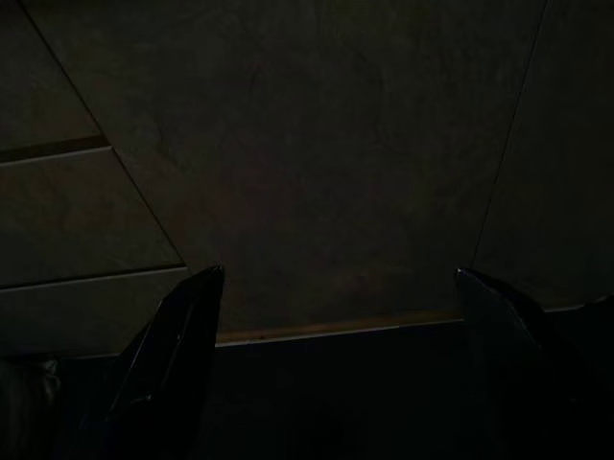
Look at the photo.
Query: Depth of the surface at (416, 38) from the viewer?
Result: Approximately 16.1 inches
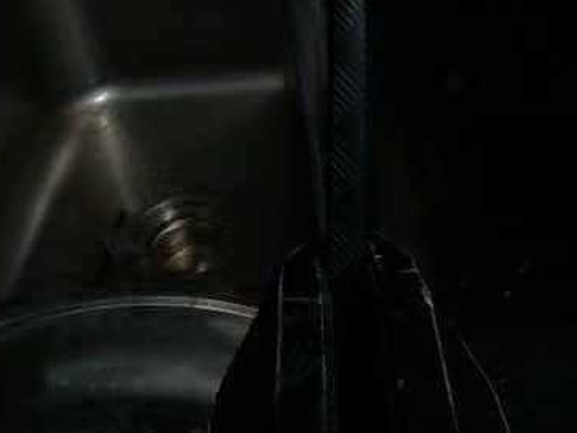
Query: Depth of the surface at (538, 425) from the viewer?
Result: Approximately 7.8 inches
